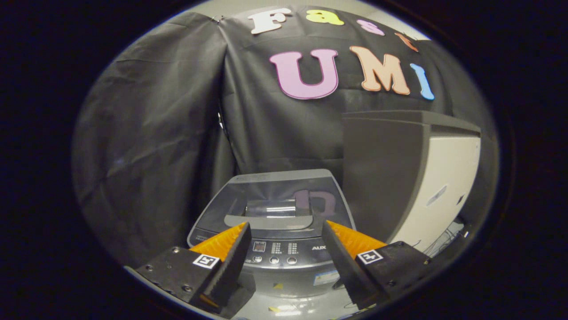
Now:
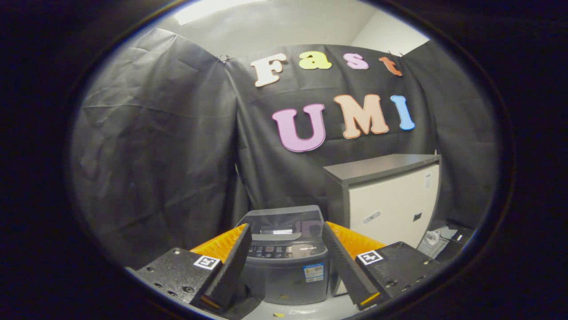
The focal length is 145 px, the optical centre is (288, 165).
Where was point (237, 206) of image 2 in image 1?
[218, 169]
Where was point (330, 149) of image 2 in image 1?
[344, 100]
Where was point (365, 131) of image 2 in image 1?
[386, 87]
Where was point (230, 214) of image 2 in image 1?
[209, 180]
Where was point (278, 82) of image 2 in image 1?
[280, 29]
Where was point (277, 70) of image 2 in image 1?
[279, 20]
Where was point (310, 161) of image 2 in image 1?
[317, 112]
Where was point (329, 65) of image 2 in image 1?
[341, 22]
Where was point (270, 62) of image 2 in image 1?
[272, 14]
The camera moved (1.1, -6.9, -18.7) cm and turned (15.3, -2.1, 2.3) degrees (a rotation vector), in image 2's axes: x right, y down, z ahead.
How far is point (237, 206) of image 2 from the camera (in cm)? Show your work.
In image 1: (218, 169)
Lens distortion: too large to triangulate
Depth ≈ 75.8 cm
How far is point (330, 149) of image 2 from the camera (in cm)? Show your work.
In image 1: (344, 100)
Lens distortion: too large to triangulate
Depth ≈ 76.1 cm
